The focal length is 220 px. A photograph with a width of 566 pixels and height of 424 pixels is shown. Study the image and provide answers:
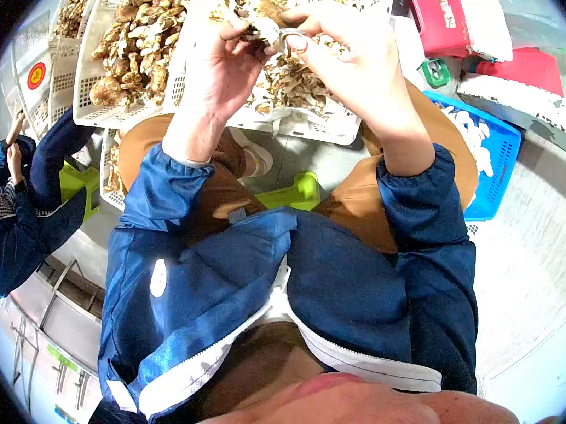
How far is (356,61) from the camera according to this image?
4.93 inches

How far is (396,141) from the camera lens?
16.9cm

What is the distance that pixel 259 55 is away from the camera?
206mm

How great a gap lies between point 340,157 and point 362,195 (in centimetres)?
46.6

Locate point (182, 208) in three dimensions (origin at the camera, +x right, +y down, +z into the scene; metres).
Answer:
(-0.131, -0.004, 0.262)

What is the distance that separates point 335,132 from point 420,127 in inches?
10.18

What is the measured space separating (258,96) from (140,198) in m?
0.30

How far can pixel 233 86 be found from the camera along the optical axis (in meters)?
0.21

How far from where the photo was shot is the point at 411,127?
0.16 metres

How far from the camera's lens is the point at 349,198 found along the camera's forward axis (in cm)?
39.1

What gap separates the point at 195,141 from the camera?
0.721 feet

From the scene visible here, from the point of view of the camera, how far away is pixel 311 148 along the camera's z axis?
0.76m

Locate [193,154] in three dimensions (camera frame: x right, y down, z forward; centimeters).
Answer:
(-10.4, -6.6, 23.0)

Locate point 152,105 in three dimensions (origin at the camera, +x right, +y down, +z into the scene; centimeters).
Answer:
(-38.4, -30.5, 49.1)

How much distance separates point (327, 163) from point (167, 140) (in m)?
0.66

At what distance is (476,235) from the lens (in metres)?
0.69
